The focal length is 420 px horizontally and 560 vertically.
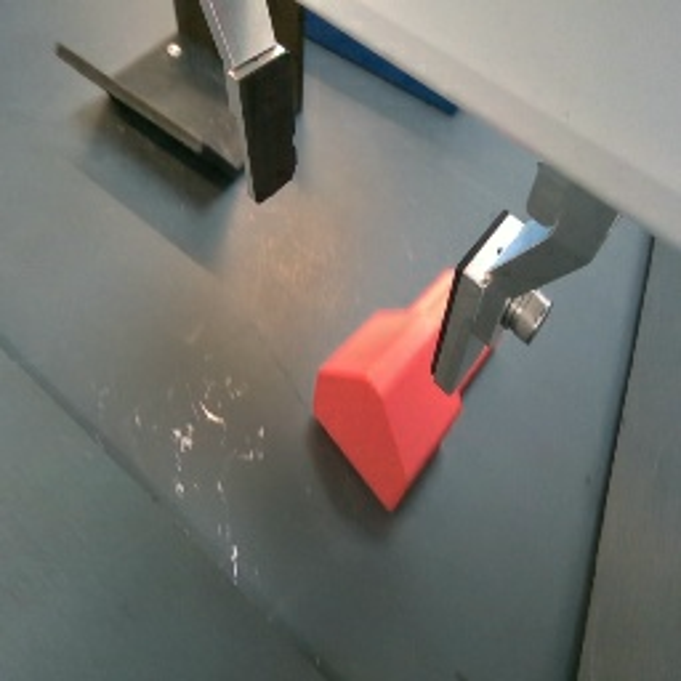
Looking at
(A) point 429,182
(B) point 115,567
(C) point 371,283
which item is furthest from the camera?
(A) point 429,182

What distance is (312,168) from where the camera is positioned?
287mm

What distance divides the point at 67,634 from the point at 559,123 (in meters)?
0.153

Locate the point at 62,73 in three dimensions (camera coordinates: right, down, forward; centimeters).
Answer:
(-20.2, -15.0, 30.8)

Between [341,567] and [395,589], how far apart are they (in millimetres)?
23

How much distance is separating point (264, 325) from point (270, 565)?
0.094m

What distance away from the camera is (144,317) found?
223 mm

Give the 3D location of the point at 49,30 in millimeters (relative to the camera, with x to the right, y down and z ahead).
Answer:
(-227, -186, 329)

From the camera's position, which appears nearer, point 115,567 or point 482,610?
point 115,567

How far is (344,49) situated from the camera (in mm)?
346

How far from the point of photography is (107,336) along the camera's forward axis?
0.216 m

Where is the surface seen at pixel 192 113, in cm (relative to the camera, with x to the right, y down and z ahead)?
(-9.8, -12.0, 29.0)

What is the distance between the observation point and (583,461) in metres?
0.209

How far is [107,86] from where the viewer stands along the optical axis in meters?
0.250

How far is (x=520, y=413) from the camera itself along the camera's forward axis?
0.218m

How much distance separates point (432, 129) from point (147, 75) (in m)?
0.215

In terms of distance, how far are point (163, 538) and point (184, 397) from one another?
5.8 cm

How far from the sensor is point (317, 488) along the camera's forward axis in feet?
0.629

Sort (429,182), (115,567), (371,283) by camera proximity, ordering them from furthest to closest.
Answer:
1. (429,182)
2. (371,283)
3. (115,567)

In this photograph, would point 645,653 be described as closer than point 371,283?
Yes

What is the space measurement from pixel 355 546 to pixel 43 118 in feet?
0.973

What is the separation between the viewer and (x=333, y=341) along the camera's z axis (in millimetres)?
227

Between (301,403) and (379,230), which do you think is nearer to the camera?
(301,403)
